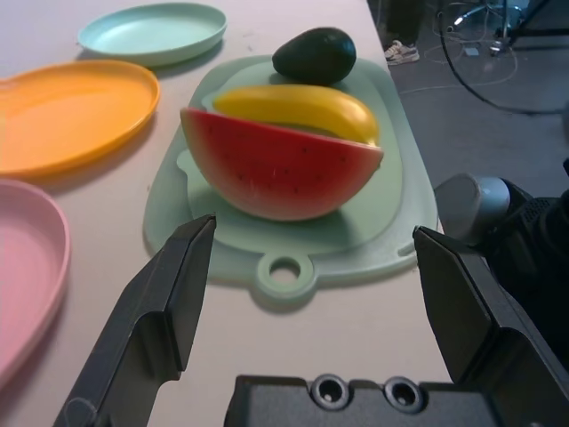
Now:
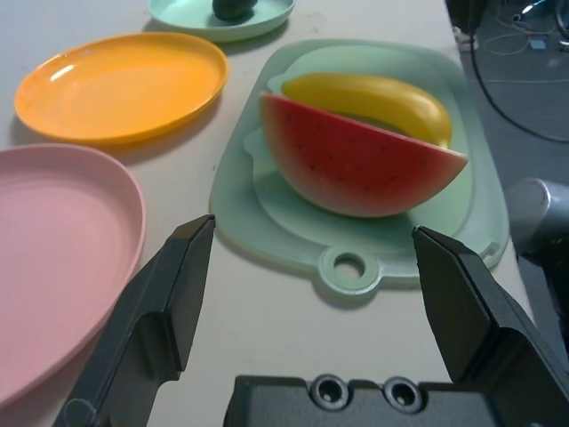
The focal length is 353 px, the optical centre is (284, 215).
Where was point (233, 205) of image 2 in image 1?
[167, 223]
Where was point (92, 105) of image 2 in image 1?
[18, 137]
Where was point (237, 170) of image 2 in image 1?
[172, 188]
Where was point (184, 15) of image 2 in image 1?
[117, 43]
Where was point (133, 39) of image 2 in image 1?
[65, 69]
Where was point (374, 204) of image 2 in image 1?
[304, 206]
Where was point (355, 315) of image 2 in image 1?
[292, 318]
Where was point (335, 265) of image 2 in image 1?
[271, 271]
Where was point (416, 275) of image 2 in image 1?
[351, 272]
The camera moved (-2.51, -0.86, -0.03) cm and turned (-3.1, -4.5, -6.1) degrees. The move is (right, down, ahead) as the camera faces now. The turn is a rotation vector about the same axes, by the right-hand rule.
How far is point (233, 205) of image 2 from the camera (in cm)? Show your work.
In image 1: (167, 223)
Lens distortion: small
Without the rotation = (167, 223) rotated by (3.1, 4.5, 6.1) degrees = (198, 193)
Disparity in x = 198 - 233 = -35 px
Pixels from centre = 198 - 284 = -86 px
Depth = (focal length * move right - pixels from centre * move ahead) / disparity = (353 * (-2.51) - (-86) * (-0.03)) / (-35) = (-886.03 - 2.58) / (-35) = -888.61 / (-35) = 25.4 cm
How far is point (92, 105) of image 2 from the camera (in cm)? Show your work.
In image 1: (18, 137)
Lens distortion: small
Without the rotation = (18, 137) rotated by (3.1, 4.5, 6.1) degrees = (66, 96)
Disparity in x = 66 - 92 = -26 px
Pixels from centre = 66 - 284 = -218 px
Depth = (focal length * move right - pixels from centre * move ahead) / disparity = (353 * (-2.51) - (-218) * (-0.03)) / (-26) = (-886.03 - 6.54) / (-26) = -892.57 / (-26) = 34.3 cm
